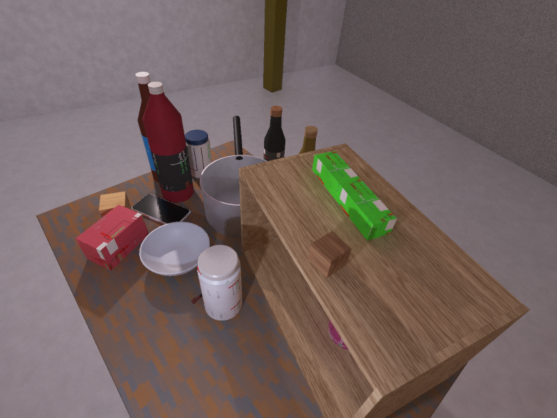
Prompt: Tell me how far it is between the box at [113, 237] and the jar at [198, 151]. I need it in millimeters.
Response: 327 mm

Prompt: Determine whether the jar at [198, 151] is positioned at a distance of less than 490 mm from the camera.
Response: no

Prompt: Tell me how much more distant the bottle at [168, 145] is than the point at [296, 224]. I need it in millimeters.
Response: 255 mm

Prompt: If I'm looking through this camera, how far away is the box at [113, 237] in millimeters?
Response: 686 mm

